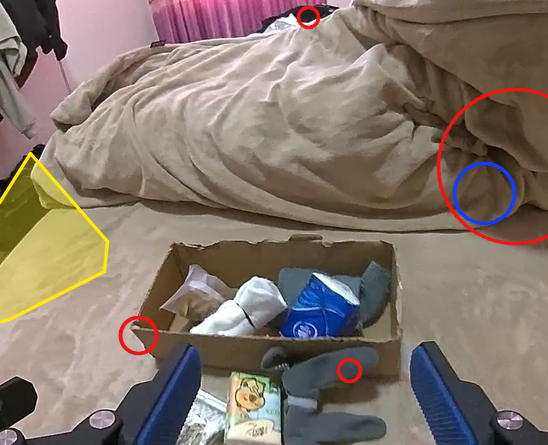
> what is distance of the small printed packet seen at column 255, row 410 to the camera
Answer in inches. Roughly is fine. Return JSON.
{"result_in": 11}
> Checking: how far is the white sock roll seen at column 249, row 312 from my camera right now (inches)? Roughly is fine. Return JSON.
{"result_in": 13}
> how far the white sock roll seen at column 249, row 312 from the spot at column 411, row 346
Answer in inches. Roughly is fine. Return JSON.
{"result_in": 6}
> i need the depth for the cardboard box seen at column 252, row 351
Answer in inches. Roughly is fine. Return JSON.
{"result_in": 12}
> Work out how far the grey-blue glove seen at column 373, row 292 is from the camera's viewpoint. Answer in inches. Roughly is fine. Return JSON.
{"result_in": 14}
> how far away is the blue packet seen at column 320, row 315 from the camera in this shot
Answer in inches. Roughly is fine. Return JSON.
{"result_in": 13}
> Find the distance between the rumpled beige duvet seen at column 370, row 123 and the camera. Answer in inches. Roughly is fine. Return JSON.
{"result_in": 17}
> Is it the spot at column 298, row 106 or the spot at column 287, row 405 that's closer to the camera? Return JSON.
{"result": "spot at column 287, row 405"}
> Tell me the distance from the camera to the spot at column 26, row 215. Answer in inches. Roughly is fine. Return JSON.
{"result_in": 51}
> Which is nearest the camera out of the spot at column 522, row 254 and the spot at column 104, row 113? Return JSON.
{"result": "spot at column 522, row 254"}
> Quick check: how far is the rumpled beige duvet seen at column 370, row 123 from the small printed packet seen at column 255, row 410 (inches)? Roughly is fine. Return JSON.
{"result_in": 13}
